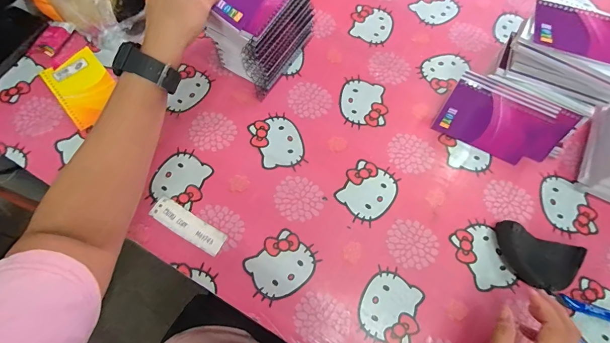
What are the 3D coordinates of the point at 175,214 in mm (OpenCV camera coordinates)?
(-171, 57, 440)

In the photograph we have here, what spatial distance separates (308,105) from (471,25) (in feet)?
1.086

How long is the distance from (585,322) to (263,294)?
39.3cm

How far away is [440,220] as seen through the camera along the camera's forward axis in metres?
0.448

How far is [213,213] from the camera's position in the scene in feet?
1.454

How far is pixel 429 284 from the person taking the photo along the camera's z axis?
1.370 ft

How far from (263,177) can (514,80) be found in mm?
367

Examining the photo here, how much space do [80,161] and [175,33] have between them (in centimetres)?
15.5

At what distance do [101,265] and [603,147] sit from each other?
63.2cm

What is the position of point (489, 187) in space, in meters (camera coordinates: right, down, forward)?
(0.262, 0.023, 0.469)

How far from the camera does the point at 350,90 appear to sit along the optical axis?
1.712 feet

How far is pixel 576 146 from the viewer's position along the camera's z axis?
0.495 meters

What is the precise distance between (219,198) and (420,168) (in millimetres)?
286

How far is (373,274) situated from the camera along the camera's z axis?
1.378ft

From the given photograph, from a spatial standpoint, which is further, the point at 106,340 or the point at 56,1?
the point at 106,340

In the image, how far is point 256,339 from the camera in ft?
1.554

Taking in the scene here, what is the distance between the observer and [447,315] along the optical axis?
40.4 centimetres

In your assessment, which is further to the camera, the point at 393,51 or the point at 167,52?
the point at 393,51

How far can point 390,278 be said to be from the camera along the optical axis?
0.419 metres

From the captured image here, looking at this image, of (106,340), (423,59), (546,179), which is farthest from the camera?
(106,340)

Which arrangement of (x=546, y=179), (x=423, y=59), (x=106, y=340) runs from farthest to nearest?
(x=106, y=340), (x=423, y=59), (x=546, y=179)

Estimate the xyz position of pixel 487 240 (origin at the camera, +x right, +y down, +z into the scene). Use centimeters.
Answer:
(24.2, 9.1, 44.0)

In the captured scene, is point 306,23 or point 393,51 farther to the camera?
point 393,51
